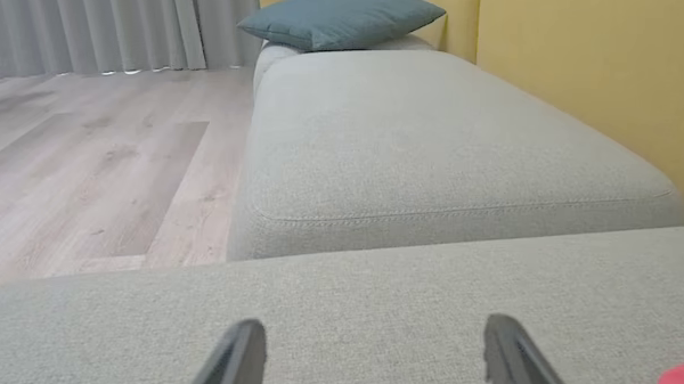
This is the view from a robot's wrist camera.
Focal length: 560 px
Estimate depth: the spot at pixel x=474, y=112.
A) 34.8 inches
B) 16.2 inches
A
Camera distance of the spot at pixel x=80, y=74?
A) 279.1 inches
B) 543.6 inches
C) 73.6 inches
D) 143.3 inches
D
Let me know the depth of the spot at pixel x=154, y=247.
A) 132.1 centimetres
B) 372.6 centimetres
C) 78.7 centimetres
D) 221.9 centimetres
A
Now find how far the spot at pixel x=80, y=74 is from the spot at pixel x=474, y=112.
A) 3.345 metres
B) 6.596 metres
A
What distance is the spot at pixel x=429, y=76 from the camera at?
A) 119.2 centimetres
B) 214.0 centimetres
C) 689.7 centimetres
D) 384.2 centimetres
A
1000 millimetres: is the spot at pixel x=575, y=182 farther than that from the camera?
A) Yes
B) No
B
